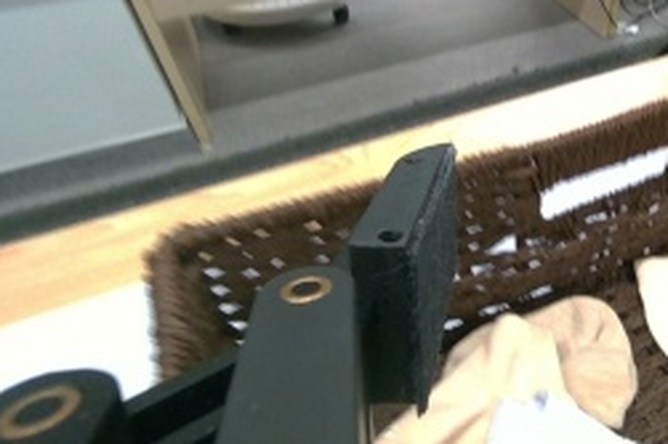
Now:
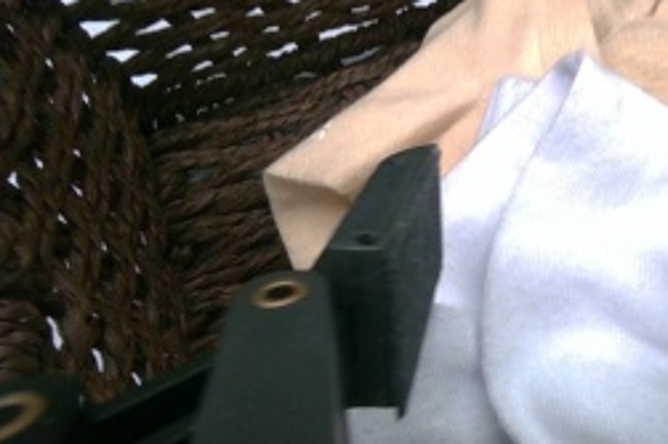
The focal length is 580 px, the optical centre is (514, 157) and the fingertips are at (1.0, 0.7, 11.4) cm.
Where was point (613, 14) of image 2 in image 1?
[571, 340]
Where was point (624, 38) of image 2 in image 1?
[578, 360]
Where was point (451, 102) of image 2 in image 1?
[470, 412]
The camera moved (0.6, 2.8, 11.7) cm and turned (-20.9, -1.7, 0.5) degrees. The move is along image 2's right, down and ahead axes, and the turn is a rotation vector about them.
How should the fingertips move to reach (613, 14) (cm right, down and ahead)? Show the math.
In image 1: (571, 340)
Lens distortion: small
Without the rotation = (571, 340) rotated by (20.9, 1.7, -0.5) degrees = (586, 122)
Disparity in y = 122 - 14 = 108 px
Pixels from centre = 122 - 157 = -35 px
Depth = (focal length * move down - pixels from centre * move ahead) / disparity = (580 * 2.8 - (-35) * 11.7) / 108 = (1624 - (-409.5)) / 108 = 2033.5 / 108 = 18.8 cm
Right of the camera = (x - centre x) * depth / focal length = (613 - 514) * 18.8 / 580 = 3.2 cm
Down from the camera = (y - centre y) * depth / focal length = (14 - 157) * 18.8 / 580 = -4.6 cm
Offset = (right, down, depth) - fingertips = (3.2, -4.6, 18.8) - (1.0, 0.7, 11.4) = (2.2, -5.3, 7.4) cm
Between the fingers? no
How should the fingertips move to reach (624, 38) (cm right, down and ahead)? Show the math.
In image 1: (578, 360)
Lens distortion: small
Without the rotation = (578, 360) rotated by (20.9, 1.7, -0.5) degrees = (592, 140)
Disparity in y = 140 - 38 = 102 px
Pixels from centre = 140 - 157 = -17 px
Depth = (focal length * move down - pixels from centre * move ahead) / disparity = (580 * 2.8 - (-17) * 11.7) / 102 = (1624 - (-198.9)) / 102 = 1822.9 / 102 = 17.9 cm
Right of the camera = (x - centre x) * depth / focal length = (624 - 514) * 17.9 / 580 = 3.4 cm
Down from the camera = (y - centre y) * depth / focal length = (38 - 157) * 17.9 / 580 = -3.7 cm
Offset = (right, down, depth) - fingertips = (3.4, -3.7, 17.9) - (1.0, 0.7, 11.4) = (2.4, -4.4, 6.5) cm
Between the fingers? no
